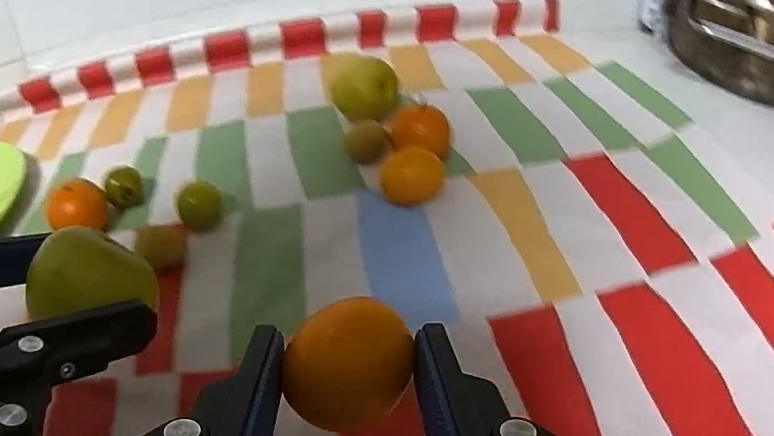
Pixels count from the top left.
| the small orange citrus at (x=410, y=172) camera range | 27.4cm. |
| the green fruit at (x=81, y=270) camera range | 14.1cm. |
| the small orange citrus at (x=410, y=172) grip opening | 3.8cm. |
